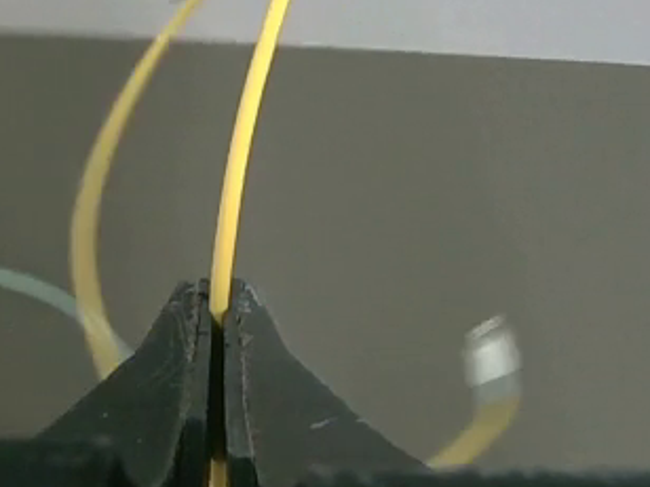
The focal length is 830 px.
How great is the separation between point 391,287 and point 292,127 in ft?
0.381

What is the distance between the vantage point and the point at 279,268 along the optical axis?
0.467 m

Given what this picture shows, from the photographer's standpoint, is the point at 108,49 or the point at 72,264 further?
the point at 108,49

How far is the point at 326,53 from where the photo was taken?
21.35 inches

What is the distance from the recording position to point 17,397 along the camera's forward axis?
15.68 inches

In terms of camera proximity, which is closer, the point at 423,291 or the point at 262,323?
the point at 262,323

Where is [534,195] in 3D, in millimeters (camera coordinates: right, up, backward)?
(129, 31, -536)

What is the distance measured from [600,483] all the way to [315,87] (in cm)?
50.5

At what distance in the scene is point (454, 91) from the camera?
21.86 inches

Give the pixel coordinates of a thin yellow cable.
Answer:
[256,68]

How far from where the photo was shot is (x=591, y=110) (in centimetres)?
57.9

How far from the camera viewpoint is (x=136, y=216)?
0.456 meters

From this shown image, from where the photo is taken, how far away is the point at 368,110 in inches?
20.90

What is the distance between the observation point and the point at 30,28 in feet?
1.594

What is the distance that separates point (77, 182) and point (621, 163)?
351mm

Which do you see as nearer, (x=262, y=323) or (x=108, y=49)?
(x=262, y=323)

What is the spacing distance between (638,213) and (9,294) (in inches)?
15.27

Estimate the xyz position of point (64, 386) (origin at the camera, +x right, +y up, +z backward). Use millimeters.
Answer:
(-131, -72, -407)
